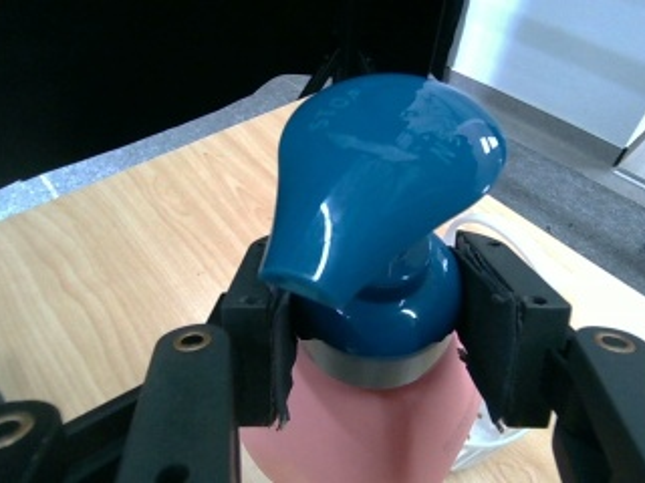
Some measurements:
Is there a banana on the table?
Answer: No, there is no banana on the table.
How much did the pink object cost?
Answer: I can't tell its price from the photo.
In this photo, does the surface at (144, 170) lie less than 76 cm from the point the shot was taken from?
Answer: Yes.
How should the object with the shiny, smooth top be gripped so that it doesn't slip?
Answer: Firmly and evenly from both sides
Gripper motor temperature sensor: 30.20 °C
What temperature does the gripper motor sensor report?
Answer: 30.20 °C
